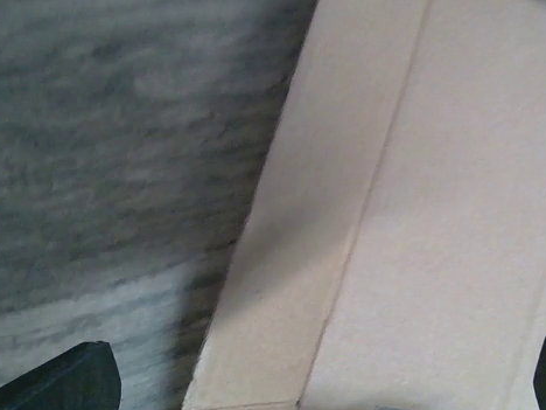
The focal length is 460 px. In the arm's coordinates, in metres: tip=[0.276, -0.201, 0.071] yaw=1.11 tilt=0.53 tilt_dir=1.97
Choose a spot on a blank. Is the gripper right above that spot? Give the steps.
Blank: pixel (471, 208)
Spot straight below the gripper: (260, 298)
Error right in the image ≈ 0.085 m
Error up in the image ≈ 0.027 m
Image right, in the arm's axes = (cos(yaw), sin(yaw)) = (cos(1.11), sin(1.11)) = (0.445, 0.896)
Image up, in the arm's axes = (-sin(yaw), cos(yaw)) = (-0.896, 0.445)
Move = error right × image right + error up × image up = 0.085 × (0.445, 0.896) + 0.027 × (-0.896, 0.445) = (0.014, 0.088) m
Target = tip + move = (0.276, -0.201) + (0.014, 0.088) = (0.290, -0.113) m
Distance to move = √(0.014² + 0.088²) = 0.089 m
Lined up (within 0.02 m)? 0.089 ≥ 0.02, so no
